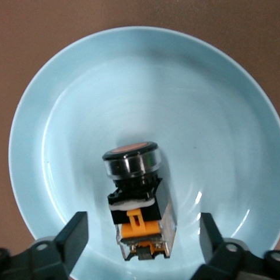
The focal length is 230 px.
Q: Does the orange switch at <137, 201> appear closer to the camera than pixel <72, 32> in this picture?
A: yes
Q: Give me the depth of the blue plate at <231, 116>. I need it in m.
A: 0.133
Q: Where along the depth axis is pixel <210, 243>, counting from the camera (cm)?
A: 11.6
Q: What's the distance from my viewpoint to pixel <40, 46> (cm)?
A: 16.8
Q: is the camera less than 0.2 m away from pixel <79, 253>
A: yes
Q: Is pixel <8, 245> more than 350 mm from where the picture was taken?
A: no
